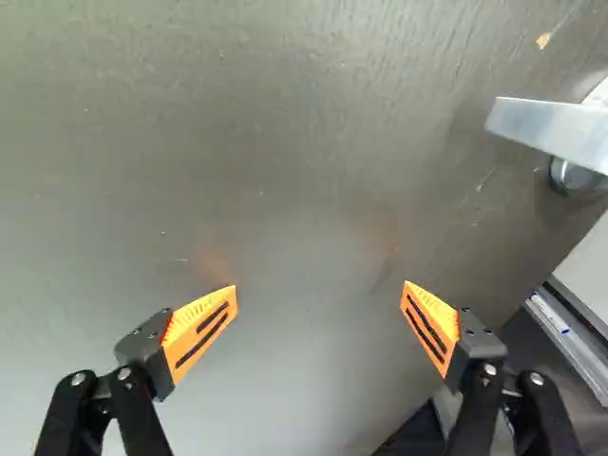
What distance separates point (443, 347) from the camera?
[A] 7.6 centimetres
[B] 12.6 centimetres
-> B
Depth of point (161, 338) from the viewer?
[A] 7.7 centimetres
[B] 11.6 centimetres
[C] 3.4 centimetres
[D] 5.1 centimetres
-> B
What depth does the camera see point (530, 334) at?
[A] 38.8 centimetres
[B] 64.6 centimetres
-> B
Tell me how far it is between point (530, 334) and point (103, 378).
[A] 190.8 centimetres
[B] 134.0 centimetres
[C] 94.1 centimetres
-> C
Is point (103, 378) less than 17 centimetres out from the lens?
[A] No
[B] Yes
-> B
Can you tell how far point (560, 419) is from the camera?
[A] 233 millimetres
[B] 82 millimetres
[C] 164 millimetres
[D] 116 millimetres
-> B
